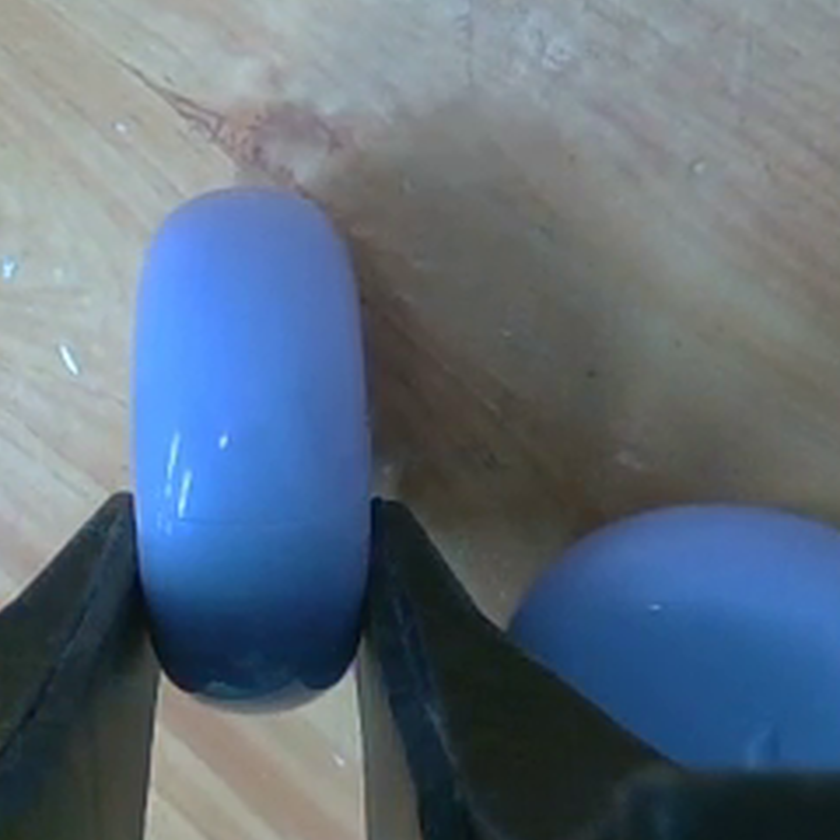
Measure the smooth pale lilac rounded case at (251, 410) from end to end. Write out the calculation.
Actual size ≈ 4.6 cm
Endpoints: (251, 190), (251, 701)
Size in pixels = 701 - 190 = 511 px
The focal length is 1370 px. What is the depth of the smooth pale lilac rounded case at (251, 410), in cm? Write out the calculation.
Depth = focal length * actual size / size in pixels = 1370 * 4.6 / 511 = 12.3 cm
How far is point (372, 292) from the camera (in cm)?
14.6
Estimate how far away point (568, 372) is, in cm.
13.7
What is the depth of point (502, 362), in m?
0.141
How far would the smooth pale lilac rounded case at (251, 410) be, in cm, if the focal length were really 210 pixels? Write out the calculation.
Depth = focal length * actual size / size in pixels = 210 * 4.6 / 511 = 1.9 cm
